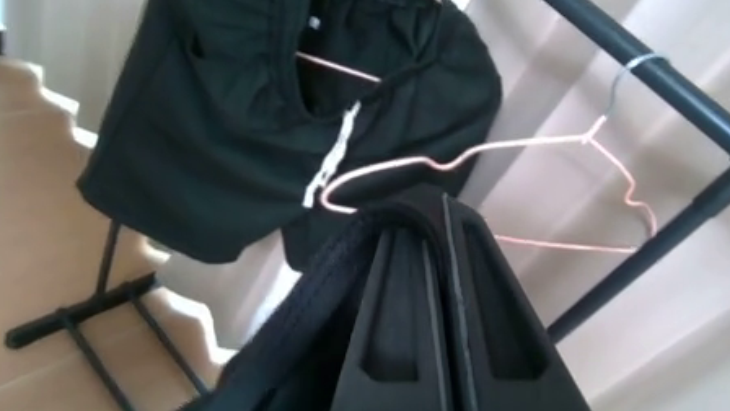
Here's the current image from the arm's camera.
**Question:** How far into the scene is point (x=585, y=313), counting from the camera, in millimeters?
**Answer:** The camera is 504 millimeters from point (x=585, y=313).

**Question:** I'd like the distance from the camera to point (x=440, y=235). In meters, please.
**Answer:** Somewhere near 0.102 meters.

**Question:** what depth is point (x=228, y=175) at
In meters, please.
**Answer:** It's about 0.713 meters away.

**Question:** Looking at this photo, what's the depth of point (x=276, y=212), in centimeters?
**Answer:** 76.8 centimeters from the camera.

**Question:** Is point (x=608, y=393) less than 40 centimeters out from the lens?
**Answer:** No

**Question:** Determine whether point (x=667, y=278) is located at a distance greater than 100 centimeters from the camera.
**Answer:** No

